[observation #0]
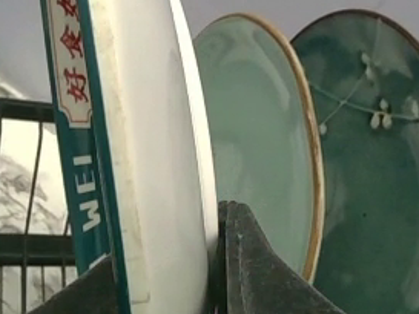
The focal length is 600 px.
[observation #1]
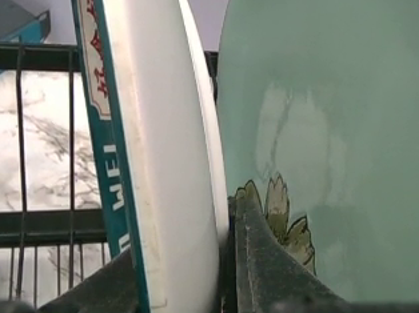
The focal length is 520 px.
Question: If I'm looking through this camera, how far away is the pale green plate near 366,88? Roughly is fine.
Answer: It's about 0.15 m away.

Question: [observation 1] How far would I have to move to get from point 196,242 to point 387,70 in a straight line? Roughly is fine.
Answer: About 0.08 m, straight-line.

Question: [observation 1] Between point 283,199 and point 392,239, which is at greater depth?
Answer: Point 283,199 is farther.

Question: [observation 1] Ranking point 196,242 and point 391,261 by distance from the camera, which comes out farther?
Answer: Probably point 391,261.

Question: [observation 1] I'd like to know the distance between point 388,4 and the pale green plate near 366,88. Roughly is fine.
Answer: About 0.03 m apart.

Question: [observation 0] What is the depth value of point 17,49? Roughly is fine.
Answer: I'd estimate 0.66 m.

